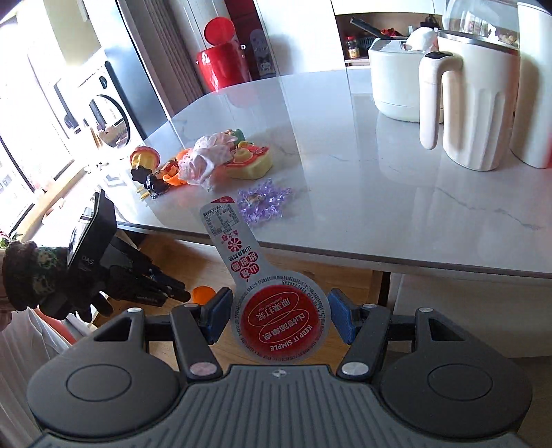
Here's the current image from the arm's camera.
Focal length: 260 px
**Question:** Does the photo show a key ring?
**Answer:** no

